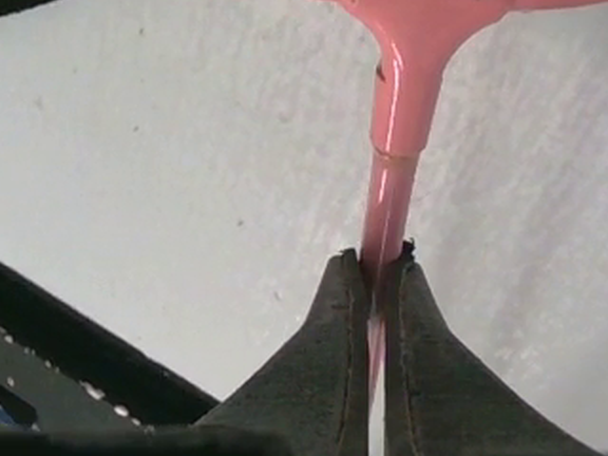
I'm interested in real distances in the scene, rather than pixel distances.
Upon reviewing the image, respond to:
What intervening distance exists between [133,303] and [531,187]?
160mm

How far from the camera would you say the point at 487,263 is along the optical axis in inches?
8.45

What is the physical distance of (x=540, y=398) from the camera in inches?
9.22

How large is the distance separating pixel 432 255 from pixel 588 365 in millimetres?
52

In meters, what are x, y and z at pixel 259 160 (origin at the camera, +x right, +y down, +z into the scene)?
(-0.012, -0.019, 0.232)

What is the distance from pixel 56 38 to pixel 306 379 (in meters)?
0.182

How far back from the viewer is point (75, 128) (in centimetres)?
26.1

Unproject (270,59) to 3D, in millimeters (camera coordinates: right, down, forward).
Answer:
(-8, -43, 210)

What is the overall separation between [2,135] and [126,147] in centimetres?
5.2

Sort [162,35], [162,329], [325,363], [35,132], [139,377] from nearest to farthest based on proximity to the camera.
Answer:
[325,363], [162,35], [35,132], [162,329], [139,377]

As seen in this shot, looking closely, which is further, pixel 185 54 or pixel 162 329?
pixel 162 329

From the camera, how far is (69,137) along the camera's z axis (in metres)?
0.265

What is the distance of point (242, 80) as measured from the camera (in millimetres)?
218

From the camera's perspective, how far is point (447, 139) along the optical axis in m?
0.198

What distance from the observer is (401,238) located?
13.1 centimetres

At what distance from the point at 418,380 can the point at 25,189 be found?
231 millimetres

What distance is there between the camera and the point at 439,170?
205mm

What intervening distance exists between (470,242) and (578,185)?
3.5cm

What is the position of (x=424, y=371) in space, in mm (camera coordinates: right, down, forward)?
(14, 16, 92)

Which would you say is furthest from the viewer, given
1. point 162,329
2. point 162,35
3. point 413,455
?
point 162,329

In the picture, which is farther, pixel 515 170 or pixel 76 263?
pixel 76 263

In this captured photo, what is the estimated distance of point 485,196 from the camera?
0.203m

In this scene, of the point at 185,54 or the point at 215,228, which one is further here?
the point at 215,228
